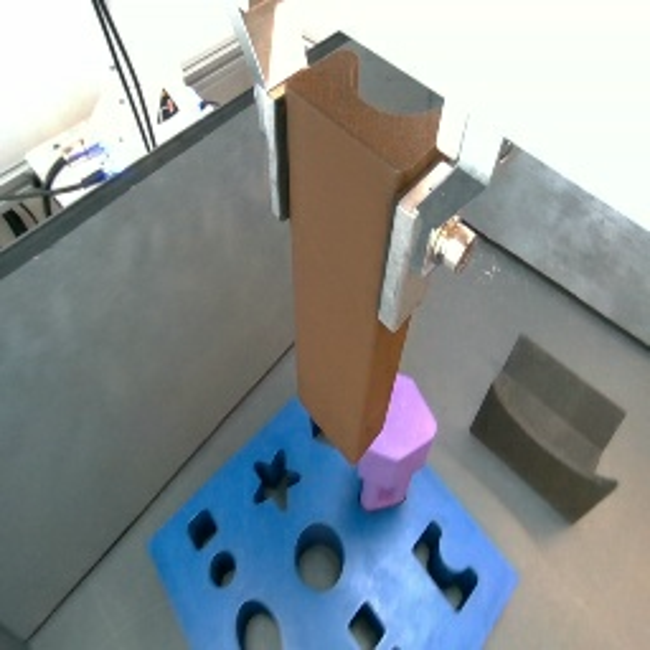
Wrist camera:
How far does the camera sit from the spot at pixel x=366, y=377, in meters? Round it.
0.17 m
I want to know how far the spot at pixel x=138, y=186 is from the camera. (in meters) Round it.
0.40 m
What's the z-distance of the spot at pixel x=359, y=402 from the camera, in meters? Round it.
0.19 m
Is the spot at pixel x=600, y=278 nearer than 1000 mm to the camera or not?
Yes
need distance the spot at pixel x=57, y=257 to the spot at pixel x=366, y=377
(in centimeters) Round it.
33 cm
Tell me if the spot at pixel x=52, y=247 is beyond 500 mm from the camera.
No
